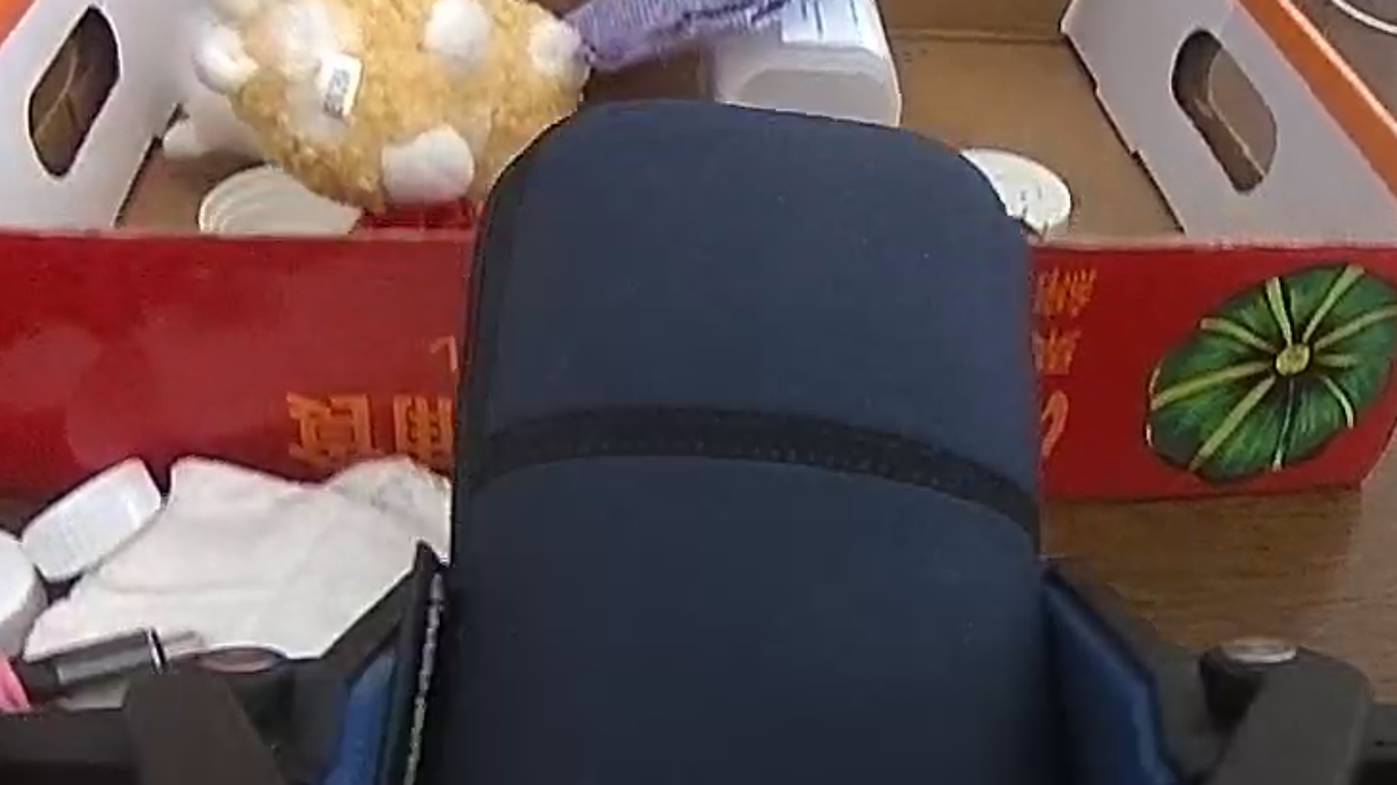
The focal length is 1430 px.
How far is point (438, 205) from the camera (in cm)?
30.4
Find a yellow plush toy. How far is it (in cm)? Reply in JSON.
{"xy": [381, 92], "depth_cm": 28.6}
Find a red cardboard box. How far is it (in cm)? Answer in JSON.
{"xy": [1260, 360], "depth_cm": 27.6}
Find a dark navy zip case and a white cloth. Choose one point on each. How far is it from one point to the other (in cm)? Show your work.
Dark navy zip case: pixel (744, 493), depth ≈ 12.7 cm
White cloth: pixel (266, 570), depth ≈ 24.0 cm
Gap in the image plane ≈ 9.3 cm
Depth gap = 24.0 − 12.7 = 11.3 cm
Distance = √(gap in the image plane² + depth gap²) = √(9.3² + 11.3²) = 14.6 cm
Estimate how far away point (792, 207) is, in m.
0.15
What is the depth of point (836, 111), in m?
0.32
